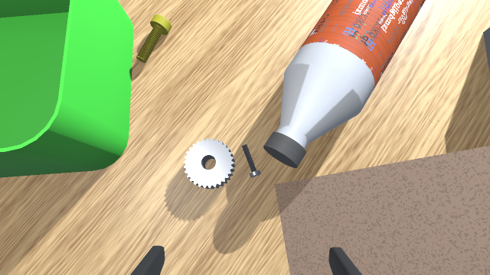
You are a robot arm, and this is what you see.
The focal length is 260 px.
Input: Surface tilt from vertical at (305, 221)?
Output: 66°
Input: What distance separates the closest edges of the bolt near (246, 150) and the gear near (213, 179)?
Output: 0.009 meters
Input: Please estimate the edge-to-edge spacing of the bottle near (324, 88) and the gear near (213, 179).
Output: 0.027 meters
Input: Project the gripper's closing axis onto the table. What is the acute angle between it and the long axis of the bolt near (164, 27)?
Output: 67°
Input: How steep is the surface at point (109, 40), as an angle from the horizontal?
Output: 90°
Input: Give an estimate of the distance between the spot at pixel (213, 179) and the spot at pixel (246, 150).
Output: 0.039 meters
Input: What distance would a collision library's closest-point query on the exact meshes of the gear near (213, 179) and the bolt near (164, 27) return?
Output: 0.099 meters
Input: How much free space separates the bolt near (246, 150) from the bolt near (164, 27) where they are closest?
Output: 0.125 meters
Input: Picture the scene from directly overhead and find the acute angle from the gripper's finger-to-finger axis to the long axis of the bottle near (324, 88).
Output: 57°
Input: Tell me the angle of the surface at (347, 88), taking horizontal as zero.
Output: 37°
